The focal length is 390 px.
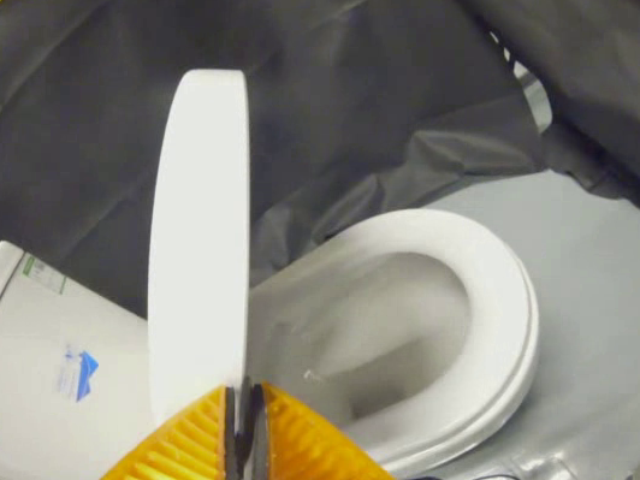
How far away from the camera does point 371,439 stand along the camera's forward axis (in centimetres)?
30.5

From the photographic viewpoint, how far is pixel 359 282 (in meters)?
0.480

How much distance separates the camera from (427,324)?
1.554ft

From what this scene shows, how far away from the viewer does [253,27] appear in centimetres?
81.3

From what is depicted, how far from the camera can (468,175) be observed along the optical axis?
1.094 m

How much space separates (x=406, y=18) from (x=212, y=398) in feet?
3.286

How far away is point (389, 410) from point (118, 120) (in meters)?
0.895

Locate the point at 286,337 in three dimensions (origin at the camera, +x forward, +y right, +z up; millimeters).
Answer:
(494, -40, -146)

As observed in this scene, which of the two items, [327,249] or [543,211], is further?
[543,211]

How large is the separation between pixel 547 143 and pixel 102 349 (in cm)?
118.0

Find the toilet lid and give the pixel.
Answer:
(196,243)

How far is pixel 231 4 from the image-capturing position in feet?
2.474

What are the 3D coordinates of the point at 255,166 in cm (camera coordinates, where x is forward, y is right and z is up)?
(103.4, -17.2, 23.0)

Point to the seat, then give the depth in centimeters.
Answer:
(425,327), 47.7 centimeters

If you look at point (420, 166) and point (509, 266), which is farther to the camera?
point (420, 166)

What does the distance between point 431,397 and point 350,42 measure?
3.060 ft

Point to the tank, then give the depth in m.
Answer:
[30,374], 0.324 m

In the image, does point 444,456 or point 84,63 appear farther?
point 84,63

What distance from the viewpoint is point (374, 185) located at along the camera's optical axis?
114.4 centimetres

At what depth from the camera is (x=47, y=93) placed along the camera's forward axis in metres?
0.677
